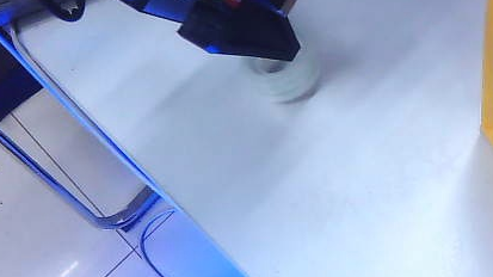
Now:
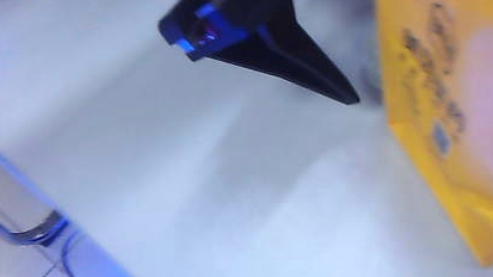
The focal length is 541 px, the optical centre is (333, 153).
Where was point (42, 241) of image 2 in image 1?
[123, 226]
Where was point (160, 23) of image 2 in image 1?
moved
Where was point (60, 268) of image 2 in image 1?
[138, 252]
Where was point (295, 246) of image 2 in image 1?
[386, 242]
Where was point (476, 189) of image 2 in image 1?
out of view
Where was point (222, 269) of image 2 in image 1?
[314, 259]
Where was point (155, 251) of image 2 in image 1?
[252, 238]
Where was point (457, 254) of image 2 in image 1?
out of view
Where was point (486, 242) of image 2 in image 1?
out of view
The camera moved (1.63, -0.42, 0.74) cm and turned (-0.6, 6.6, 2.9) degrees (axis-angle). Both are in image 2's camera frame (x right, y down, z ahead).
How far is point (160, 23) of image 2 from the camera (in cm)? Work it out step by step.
Same point in image 1: it moved, so can't triangulate
Estimated depth ≈ 22.7 cm
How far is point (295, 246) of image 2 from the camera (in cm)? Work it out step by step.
Same point in image 1: (386, 242)
Lens distortion: small
Corrected for the turn = (386, 242) rotated by (0.6, -6.6, -2.9) degrees = (328, 235)
Parallax in x = 328 - 295 = 33 px
Pixels from centre = 328 - 333 = -5 px
Depth = (focal length · move right - pixels from centre · move ahead) / parallax = (541 · 1.63 - (-5) · 0.74) / 33 = (881.83 - (-3.7)) / 33 = 885.53 / 33 = 26.8 cm
